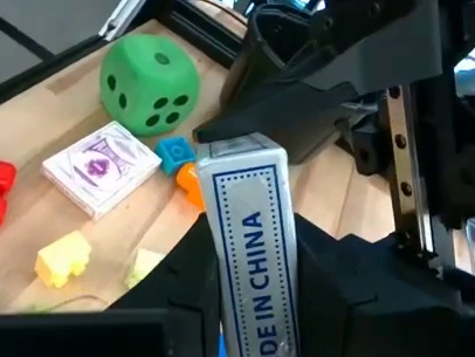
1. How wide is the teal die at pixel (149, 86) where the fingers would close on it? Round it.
The teal die at pixel (149, 86): about 4 inches.
